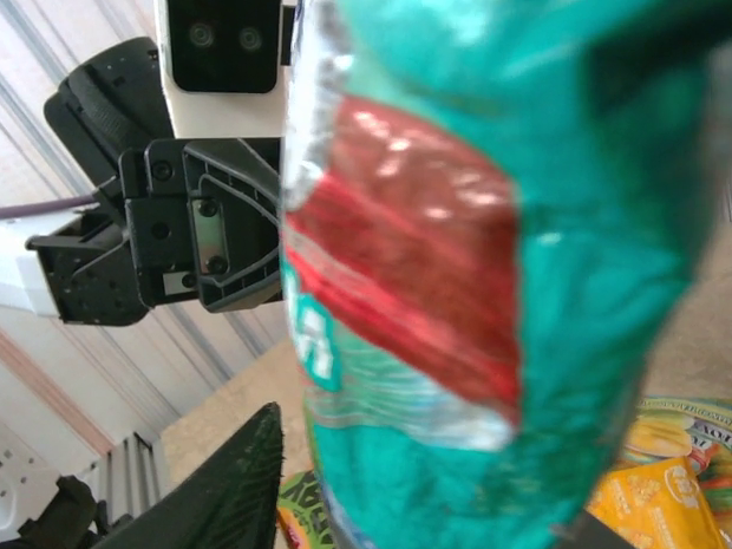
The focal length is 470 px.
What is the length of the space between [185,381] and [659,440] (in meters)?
0.741

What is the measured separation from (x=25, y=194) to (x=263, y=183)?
675 mm

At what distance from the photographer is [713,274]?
19.31 inches

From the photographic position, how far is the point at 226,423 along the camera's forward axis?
698 millimetres

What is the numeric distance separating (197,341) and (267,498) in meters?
0.814

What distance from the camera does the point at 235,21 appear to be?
17.0 centimetres

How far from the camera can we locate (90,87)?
229 millimetres

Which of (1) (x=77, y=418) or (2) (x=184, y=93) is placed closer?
(2) (x=184, y=93)

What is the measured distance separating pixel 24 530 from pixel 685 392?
608 millimetres

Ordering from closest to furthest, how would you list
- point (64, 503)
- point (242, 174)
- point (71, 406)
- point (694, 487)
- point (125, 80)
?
point (242, 174) < point (125, 80) < point (694, 487) < point (64, 503) < point (71, 406)

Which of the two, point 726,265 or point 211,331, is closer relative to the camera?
point 726,265

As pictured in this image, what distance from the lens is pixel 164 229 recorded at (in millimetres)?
181

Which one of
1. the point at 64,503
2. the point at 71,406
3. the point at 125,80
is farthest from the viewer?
the point at 71,406

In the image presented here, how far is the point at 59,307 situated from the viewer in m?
0.288

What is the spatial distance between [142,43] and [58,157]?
538 millimetres

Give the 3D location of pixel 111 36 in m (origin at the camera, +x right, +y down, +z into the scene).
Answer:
(-0.368, -0.345, 0.666)

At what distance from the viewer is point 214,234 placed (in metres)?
0.174

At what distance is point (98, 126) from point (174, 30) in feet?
0.302

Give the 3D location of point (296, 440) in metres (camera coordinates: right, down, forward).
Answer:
(-0.087, 0.209, 0.585)

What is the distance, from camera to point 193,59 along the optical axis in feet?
0.568

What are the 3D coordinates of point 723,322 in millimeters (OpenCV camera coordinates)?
(338, 46, 435)

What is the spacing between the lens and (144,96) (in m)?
0.232

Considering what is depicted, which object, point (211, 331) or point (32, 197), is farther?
point (211, 331)
